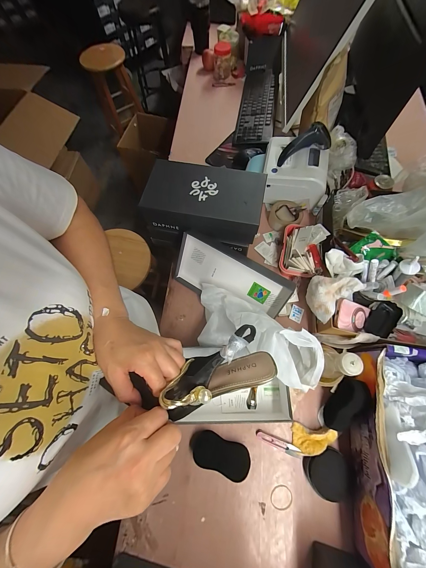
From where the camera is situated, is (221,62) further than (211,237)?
Yes

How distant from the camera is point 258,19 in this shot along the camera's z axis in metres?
0.869

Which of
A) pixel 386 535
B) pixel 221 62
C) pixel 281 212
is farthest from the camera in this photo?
pixel 221 62

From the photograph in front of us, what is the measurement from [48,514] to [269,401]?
457 mm

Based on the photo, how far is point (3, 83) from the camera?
1053mm

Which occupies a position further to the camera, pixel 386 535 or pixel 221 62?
pixel 221 62

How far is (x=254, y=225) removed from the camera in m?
0.512

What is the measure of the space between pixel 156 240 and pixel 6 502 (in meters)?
0.596

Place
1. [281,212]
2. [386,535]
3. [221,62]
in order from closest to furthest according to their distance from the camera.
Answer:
[386,535]
[281,212]
[221,62]

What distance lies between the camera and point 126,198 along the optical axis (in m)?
1.811

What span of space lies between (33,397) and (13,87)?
1.554 metres

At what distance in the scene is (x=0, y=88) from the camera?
105.2 centimetres

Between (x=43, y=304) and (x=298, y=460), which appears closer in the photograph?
(x=43, y=304)

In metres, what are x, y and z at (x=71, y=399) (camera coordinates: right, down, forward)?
(-0.157, 0.128, 0.242)

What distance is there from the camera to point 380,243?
524 millimetres

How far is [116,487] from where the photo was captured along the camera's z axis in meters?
0.192

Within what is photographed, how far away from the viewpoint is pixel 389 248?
1.734ft

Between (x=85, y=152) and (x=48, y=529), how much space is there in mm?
2154

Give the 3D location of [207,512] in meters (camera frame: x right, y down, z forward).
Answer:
(-0.012, 0.493, 0.471)

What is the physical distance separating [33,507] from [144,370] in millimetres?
137

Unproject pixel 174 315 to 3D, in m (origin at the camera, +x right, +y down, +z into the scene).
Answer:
(-0.112, 0.090, 0.629)

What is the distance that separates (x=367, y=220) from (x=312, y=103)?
0.402m

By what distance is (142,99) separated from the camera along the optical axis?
1.734 m
